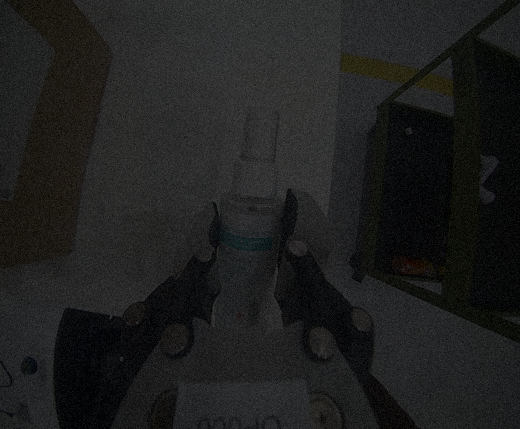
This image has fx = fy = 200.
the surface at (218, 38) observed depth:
8.6 inches.
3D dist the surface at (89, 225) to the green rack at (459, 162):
28.3 inches.
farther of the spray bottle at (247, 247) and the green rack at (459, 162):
The green rack.
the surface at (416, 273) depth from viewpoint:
26.8 inches.
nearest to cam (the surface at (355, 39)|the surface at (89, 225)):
The surface at (89, 225).
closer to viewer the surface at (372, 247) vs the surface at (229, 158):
The surface at (229, 158).
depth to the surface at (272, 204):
4.2 inches.
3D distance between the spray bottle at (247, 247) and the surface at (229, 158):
5.3 inches.
